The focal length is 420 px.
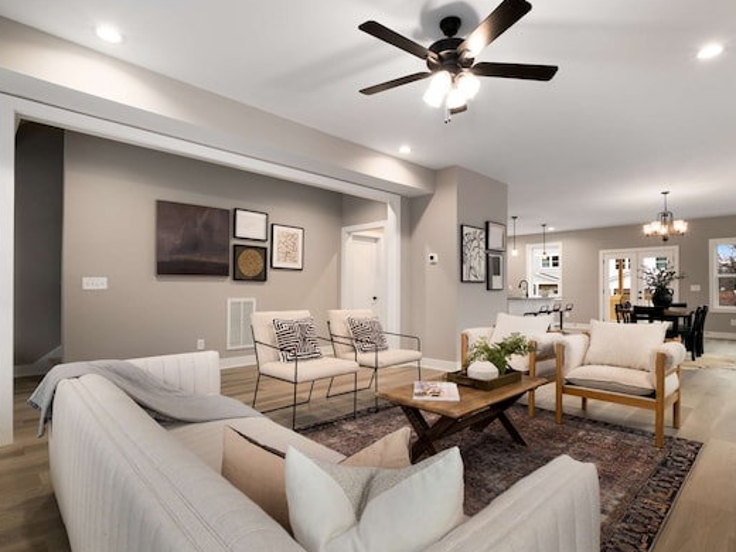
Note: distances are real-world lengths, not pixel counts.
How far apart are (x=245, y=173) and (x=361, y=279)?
247 cm

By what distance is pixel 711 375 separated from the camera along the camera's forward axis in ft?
16.5

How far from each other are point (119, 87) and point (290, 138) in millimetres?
1415

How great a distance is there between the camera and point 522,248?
11.9 meters

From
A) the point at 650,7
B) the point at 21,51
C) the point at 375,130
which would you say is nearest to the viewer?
the point at 650,7

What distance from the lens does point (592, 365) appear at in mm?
3470

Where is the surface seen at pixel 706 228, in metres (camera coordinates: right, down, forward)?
(7.30, -1.02, 8.77)

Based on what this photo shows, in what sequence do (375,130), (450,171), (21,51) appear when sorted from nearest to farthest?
(21,51) < (375,130) < (450,171)

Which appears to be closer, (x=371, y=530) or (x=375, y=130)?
(x=371, y=530)

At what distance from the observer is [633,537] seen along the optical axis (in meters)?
1.86

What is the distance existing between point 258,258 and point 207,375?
3285mm

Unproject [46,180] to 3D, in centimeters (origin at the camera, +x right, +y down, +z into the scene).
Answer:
(-372, -111, 510)

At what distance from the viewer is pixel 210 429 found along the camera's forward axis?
2.07 m

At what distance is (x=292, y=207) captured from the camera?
20.6 feet

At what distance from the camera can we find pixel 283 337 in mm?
3572

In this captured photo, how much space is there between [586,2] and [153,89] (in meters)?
2.96

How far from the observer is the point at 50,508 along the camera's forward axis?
7.26 feet

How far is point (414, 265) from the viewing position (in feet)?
19.0

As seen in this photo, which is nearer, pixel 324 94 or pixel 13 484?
pixel 13 484

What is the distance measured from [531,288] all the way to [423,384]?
32.3 feet

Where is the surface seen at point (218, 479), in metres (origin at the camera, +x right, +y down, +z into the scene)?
(-0.30, 0.42, 0.90)

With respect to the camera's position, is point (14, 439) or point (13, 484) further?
point (14, 439)

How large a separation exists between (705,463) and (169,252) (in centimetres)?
527
